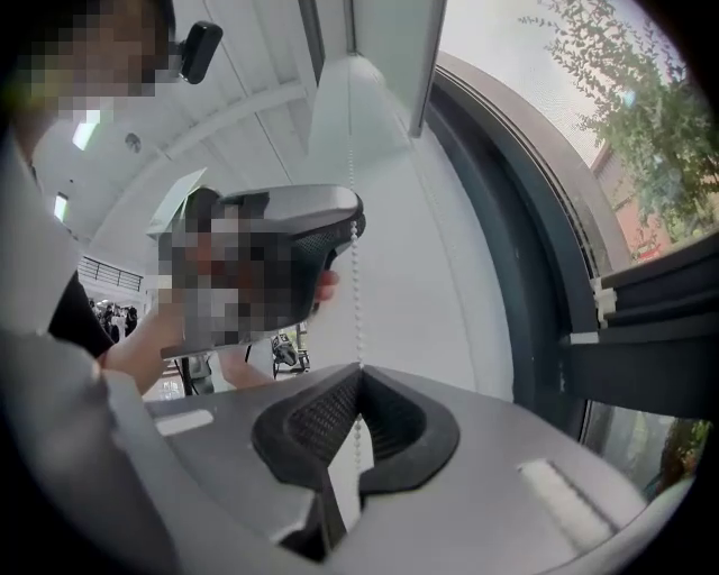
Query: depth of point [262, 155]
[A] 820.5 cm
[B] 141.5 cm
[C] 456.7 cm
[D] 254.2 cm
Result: [B] 141.5 cm
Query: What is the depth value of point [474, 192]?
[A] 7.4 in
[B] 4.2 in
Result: [A] 7.4 in
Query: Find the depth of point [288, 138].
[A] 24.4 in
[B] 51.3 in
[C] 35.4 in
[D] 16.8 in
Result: [B] 51.3 in
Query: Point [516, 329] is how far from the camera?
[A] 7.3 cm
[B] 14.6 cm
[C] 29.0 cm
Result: [B] 14.6 cm
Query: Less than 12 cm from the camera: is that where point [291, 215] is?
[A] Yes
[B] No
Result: [A] Yes
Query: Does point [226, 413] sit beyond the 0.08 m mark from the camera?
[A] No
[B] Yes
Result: [A] No
